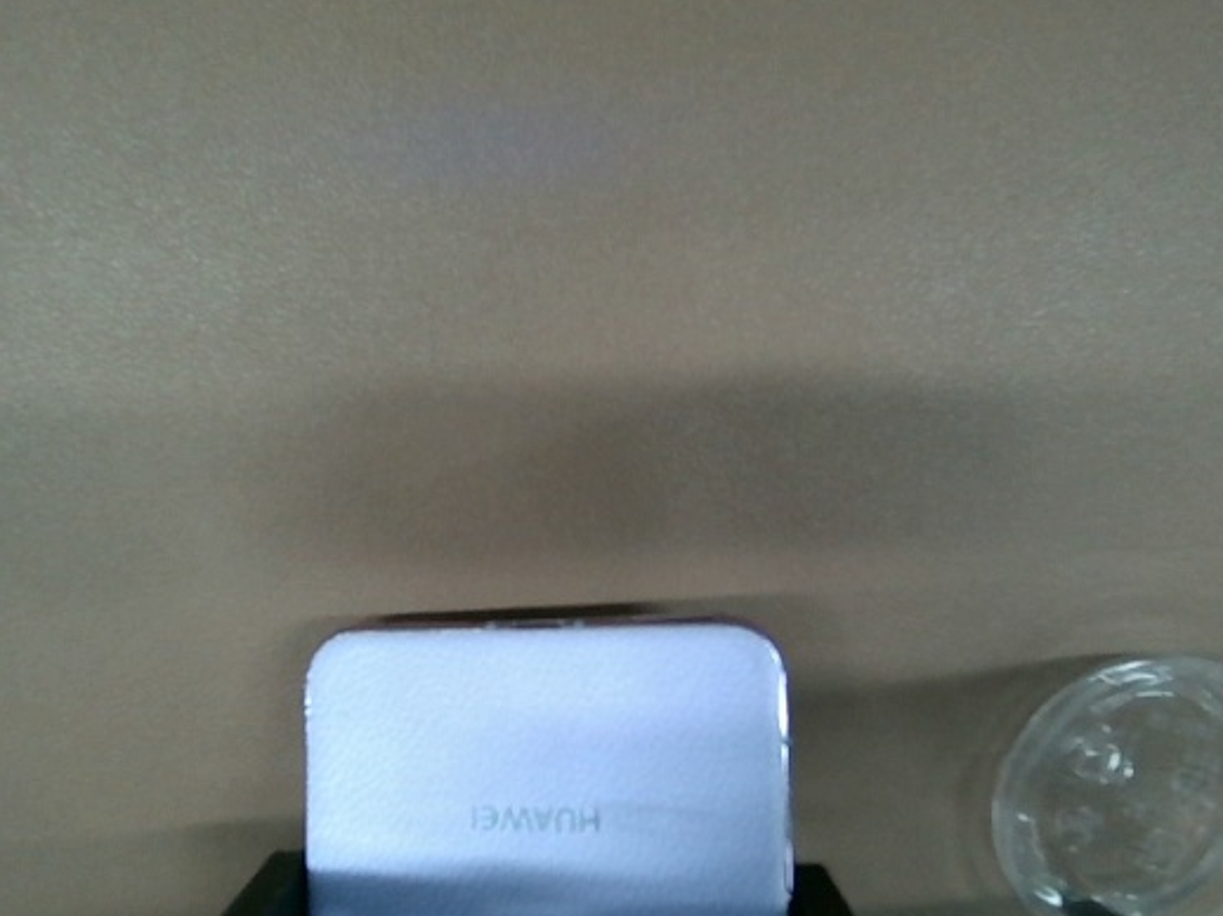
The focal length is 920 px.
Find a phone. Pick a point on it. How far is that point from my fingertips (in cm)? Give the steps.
Where the fingertips would meet: pixel (559, 891), depth ≈ 16.4 cm
Phone: pixel (548, 825), depth ≈ 13.8 cm
Forward = object depth - fingertip depth = 13.8 - 16.4 = -2.6 cm
Right of the fingertips ≈ 0.0 cm
Down from the fingertips ≈ -2.0 cm
Total distance = √(forward² + right² + down²) = √((-2.6)² + 0.0² + (-2.0)²) = 3.3 cm
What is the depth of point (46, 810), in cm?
15.2
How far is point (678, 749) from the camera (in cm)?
13.8
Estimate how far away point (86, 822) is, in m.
0.153
